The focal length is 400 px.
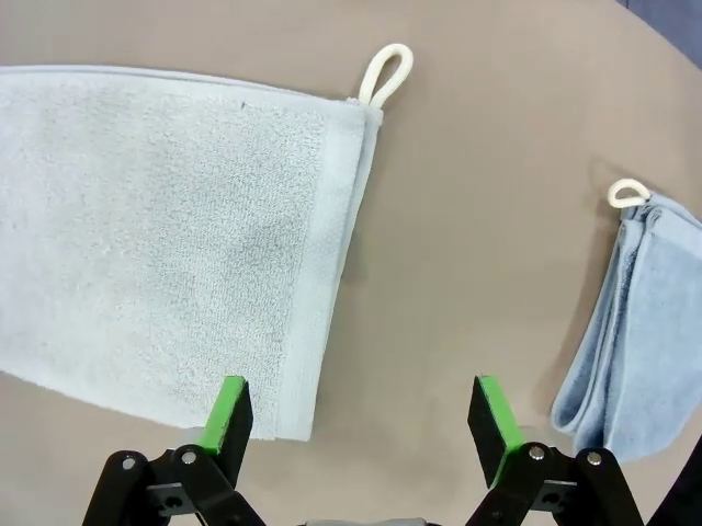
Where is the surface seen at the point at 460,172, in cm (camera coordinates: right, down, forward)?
(5.3, -4.8, 18.9)

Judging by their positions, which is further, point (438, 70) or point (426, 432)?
point (426, 432)

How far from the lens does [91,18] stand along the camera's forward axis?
14.4cm

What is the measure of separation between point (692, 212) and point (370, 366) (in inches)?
10.47

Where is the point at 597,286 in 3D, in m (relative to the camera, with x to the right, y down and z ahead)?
(0.154, 0.011, 0.217)

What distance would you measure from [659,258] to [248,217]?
24.3cm

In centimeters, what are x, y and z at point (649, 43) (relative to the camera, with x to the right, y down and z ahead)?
(20.6, -15.7, 18.6)

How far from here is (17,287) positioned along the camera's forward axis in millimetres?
170

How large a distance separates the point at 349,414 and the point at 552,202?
16.4cm

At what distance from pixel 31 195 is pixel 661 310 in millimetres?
385

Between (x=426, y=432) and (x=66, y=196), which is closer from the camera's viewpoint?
(x=66, y=196)

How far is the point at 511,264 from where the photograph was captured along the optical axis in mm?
205

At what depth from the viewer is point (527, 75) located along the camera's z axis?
0.18 meters

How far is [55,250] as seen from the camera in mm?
169

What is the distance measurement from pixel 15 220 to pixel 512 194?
0.27m

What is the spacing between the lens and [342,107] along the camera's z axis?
17.3 cm

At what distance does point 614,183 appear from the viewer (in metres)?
0.20

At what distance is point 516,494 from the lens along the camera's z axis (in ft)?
0.24

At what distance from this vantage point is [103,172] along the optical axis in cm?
16.5

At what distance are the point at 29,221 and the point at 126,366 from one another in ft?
0.32

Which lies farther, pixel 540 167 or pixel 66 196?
pixel 540 167
